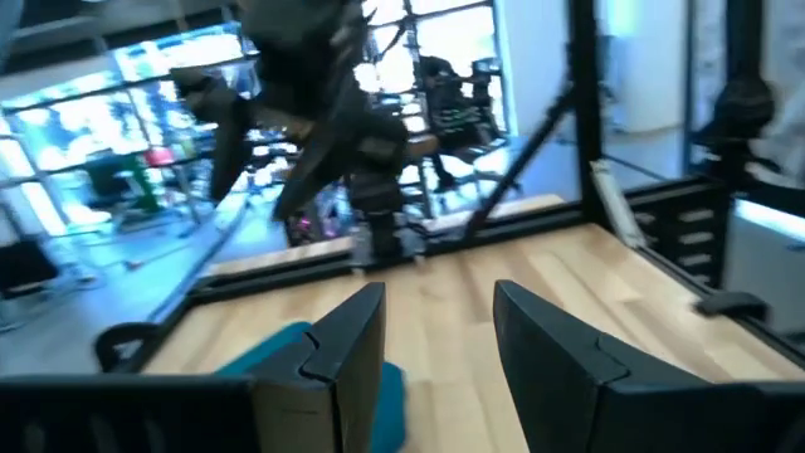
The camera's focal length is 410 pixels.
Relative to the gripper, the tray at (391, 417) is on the left.
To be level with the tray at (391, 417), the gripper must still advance 16.7 centimeters.
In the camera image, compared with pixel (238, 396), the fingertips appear higher.
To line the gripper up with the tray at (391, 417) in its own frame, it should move 2.2 centimeters left and 20.5 centimeters down.
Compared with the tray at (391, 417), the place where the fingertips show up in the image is higher.
